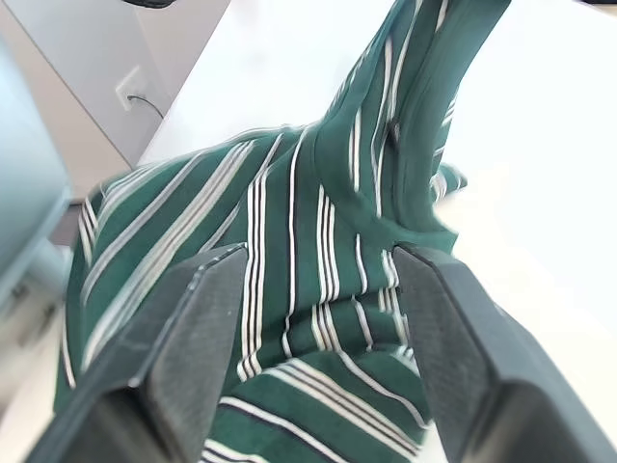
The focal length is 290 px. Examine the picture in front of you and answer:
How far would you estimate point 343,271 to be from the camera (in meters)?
0.165

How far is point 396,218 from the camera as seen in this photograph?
0.188 metres

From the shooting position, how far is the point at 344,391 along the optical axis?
14.2cm

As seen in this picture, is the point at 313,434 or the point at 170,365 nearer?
the point at 170,365

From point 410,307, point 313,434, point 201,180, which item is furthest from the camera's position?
point 201,180

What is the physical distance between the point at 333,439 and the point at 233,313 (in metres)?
0.085

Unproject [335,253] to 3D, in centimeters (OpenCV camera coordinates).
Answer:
(1.5, 0.4, 17.0)

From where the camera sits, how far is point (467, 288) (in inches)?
2.54

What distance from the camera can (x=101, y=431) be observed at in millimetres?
48

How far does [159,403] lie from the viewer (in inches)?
2.15

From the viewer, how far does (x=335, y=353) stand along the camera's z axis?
5.92 inches

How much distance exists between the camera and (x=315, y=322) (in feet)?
0.515

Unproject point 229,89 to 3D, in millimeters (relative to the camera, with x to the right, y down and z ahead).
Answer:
(-91, -179, 334)

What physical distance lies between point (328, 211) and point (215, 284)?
11.3 centimetres

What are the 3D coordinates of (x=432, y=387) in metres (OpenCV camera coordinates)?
(0.030, 0.034, 0.071)

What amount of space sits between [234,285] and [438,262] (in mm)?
58

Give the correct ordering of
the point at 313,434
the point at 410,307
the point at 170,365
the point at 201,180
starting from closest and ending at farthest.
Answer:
the point at 170,365
the point at 410,307
the point at 313,434
the point at 201,180

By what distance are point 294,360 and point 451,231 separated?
135 millimetres

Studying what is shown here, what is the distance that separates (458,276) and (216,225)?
0.466 ft

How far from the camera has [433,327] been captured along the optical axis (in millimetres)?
69

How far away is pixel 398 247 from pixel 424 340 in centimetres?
3.2

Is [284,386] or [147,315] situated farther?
[284,386]
